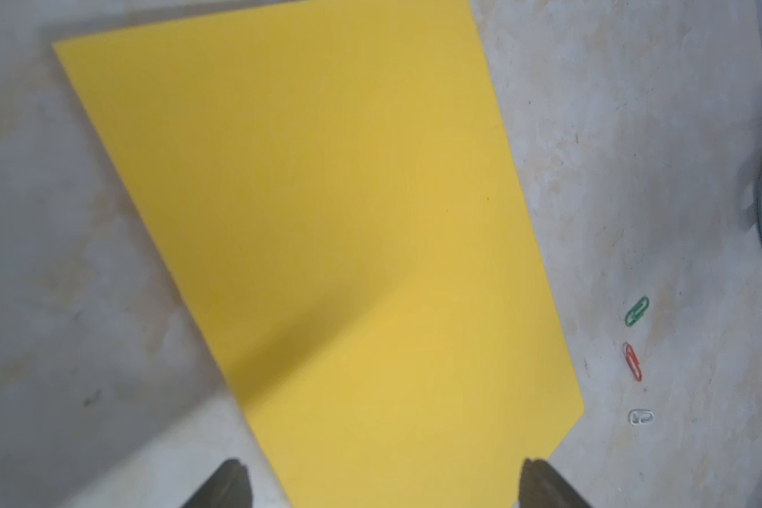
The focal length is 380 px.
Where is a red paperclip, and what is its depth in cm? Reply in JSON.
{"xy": [629, 351], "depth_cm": 22.6}
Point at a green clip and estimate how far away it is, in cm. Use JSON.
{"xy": [637, 310], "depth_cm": 23.2}
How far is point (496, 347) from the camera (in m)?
0.170
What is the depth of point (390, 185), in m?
0.141
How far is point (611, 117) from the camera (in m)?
0.216
